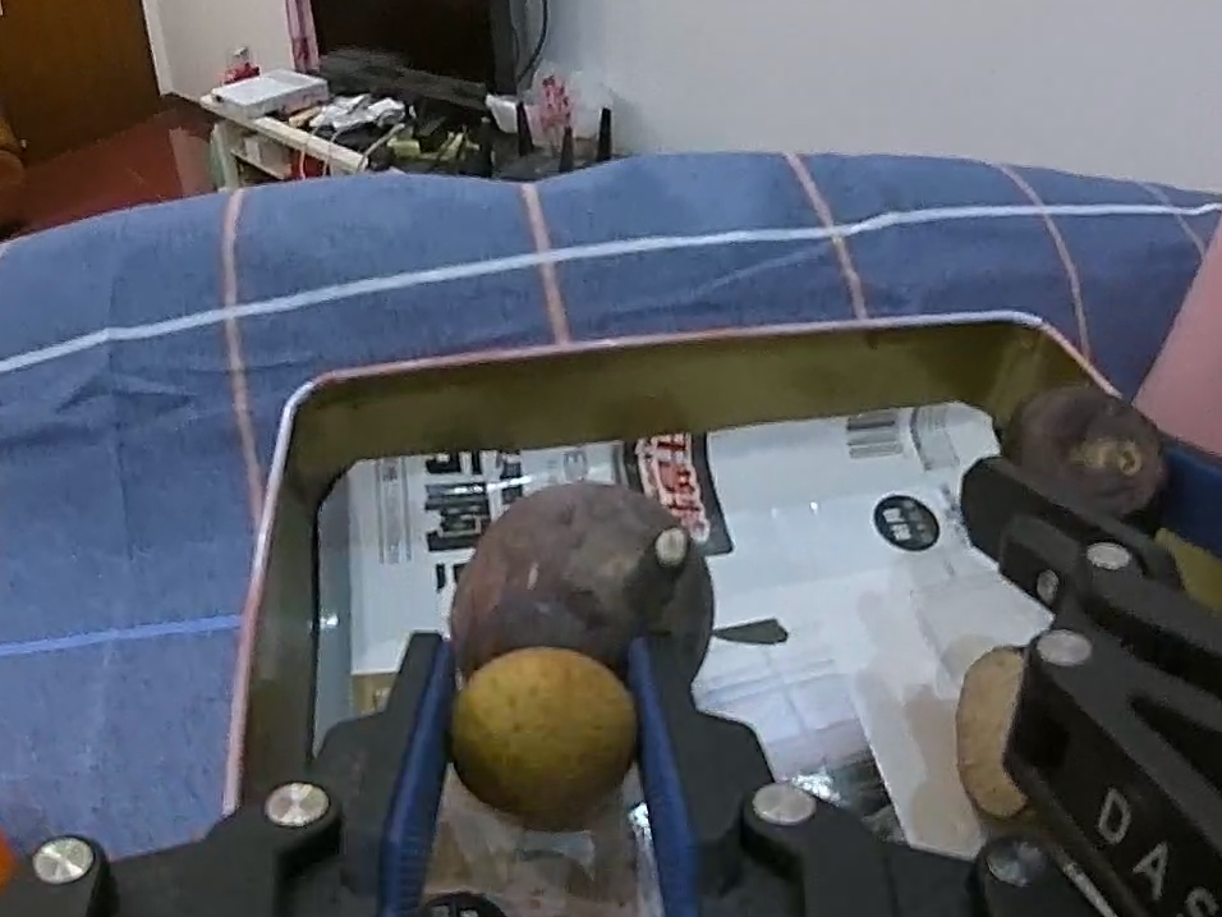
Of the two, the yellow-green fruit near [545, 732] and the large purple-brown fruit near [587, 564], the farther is the large purple-brown fruit.
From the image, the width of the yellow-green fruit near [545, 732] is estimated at 2.6 centimetres.
